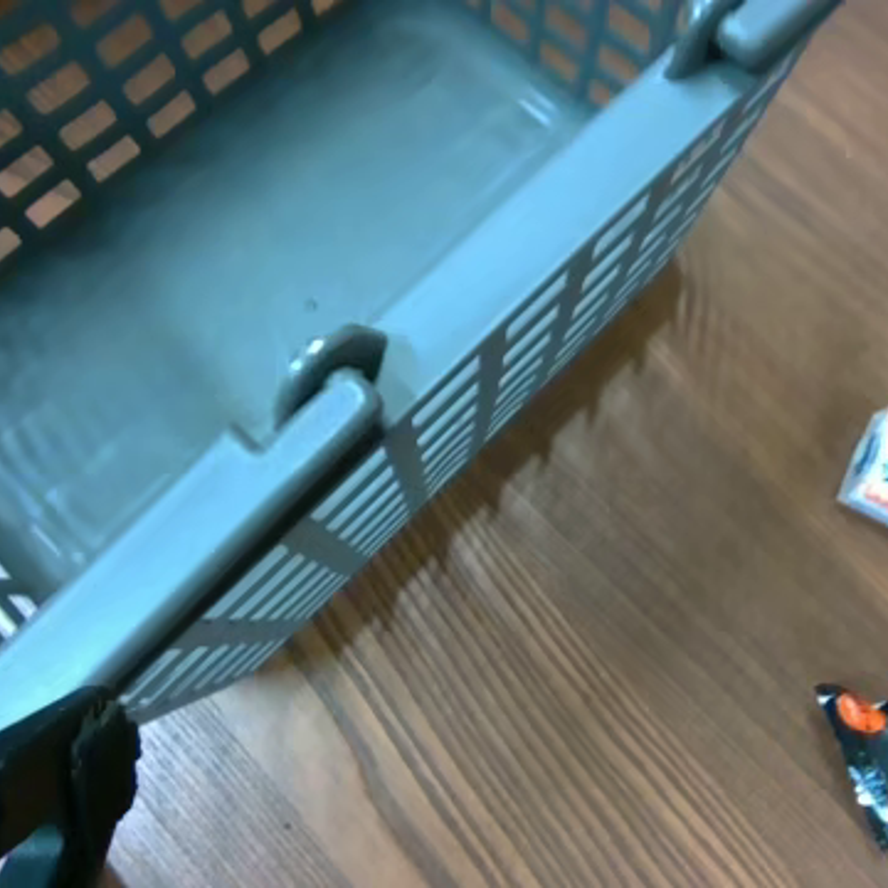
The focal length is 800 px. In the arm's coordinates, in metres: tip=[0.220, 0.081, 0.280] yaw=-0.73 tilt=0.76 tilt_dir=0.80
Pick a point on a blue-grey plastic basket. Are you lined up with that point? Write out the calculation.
Blue-grey plastic basket: at (94, 196)
Where the gripper would land, going straight down: (504, 702)
Offset right in the picture ≈ -0.208 m
Offset up in the picture ≈ 0.238 m
Picture right, in the arm's axes = (cos(yaw), sin(yaw)) = (cos(-0.73), sin(-0.73)) = (0.745, -0.667)
Picture up, in the arm's axes = (-sin(yaw), cos(yaw)) = (0.667, 0.745)
Move = offset right · picture right + offset up · picture up = -0.208 · (0.745, -0.667) + 0.238 · (0.667, 0.745) = (0.004, 0.316) m
New position = tip + move = (0.220, 0.081) + (0.004, 0.316) = (0.224, 0.397) m
Length of the move = √(0.004² + 0.316²) = 0.316 m
Lined up (within 0.02 m)? 0.316 ≥ 0.02, so no
